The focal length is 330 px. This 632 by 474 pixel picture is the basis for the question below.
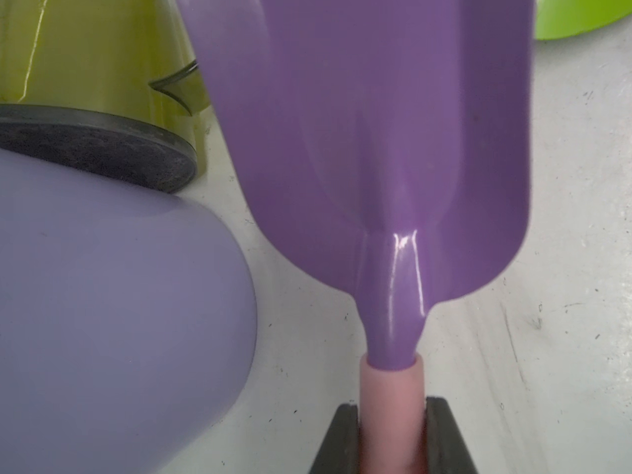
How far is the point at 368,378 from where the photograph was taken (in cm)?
8.1

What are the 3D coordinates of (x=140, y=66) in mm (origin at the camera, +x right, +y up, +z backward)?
(-86, 81, -185)

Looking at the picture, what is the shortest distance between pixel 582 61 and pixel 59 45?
0.248 meters

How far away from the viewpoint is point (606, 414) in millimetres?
142

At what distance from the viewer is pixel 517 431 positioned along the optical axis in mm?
160

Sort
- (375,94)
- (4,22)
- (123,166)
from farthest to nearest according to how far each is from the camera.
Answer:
1. (123,166)
2. (4,22)
3. (375,94)

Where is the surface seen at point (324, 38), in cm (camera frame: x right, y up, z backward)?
(0.2, 4.3, -7.7)

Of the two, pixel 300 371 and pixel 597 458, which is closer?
pixel 597 458

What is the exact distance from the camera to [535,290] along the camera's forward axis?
15.5 cm

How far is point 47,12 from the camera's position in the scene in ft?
0.579

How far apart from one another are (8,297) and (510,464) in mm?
215

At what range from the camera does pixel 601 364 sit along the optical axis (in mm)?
143

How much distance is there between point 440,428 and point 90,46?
21.0 cm

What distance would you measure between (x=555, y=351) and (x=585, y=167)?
3.50 inches

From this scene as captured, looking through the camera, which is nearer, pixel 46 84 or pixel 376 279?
pixel 376 279

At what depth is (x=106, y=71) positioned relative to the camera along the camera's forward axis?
0.176 m

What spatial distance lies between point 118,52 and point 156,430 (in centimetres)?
16.6

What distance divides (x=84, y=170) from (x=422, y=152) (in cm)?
19.2

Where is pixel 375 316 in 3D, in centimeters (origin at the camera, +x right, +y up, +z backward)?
(1.6, -1.9, -8.4)

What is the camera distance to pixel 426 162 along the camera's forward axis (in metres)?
0.080

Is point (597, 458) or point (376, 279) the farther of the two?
point (597, 458)

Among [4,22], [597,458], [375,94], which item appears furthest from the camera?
[4,22]

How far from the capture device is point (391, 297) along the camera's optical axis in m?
0.084
